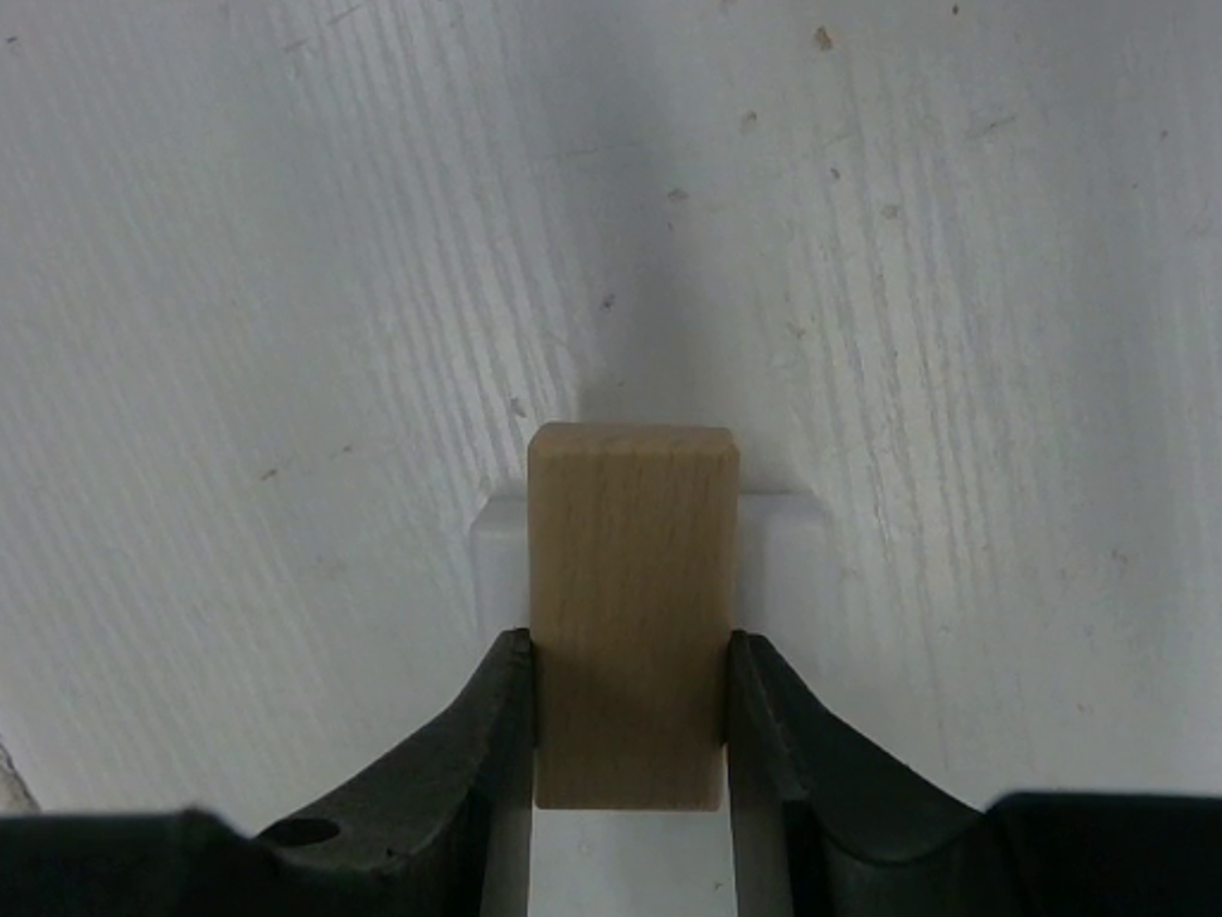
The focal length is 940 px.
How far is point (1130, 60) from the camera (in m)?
0.137
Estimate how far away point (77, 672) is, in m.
0.177
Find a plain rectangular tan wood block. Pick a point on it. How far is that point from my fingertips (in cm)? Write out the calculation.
Where the fingertips would meet: at (642, 632), depth ~ 14.9 cm
Plain rectangular tan wood block: at (628, 502), depth ~ 12.9 cm
Ahead = object depth - fingertip depth = 12.9 - 14.9 = -2.0 cm
Right of the fingertips ~ -0.2 cm
Down from the fingertips ~ -2.0 cm
Distance = sqrt(ahead**2 + right**2 + down**2) = sqrt((-2.0)**2 + (-0.2)**2 + (-2.0)**2) = 2.8 cm
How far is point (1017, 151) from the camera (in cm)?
14.2
